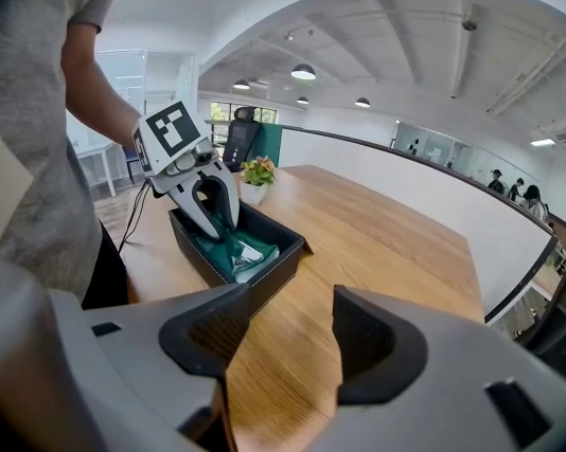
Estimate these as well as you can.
Compute the depth of the surface at (194,264) in camera coordinates. No need to be exact.

Approximately 10 inches.

Is the surface at (227,232) nearer to the point the photo was taken from than the surface at (318,188)? Return a boolean.

True

Camera-to-surface at (160,186) range? No need to be exact.

Approximately 7 inches.

The surface at (326,279) vs the surface at (232,331), which is nearer the lens?

The surface at (232,331).

Determine the distance from the surface at (198,251) to the surface at (227,232). No need to be exact.

Approximately 2 inches.

From this vantage point, how far off is the surface at (198,251)? No need to be exact.

Approximately 8 inches.

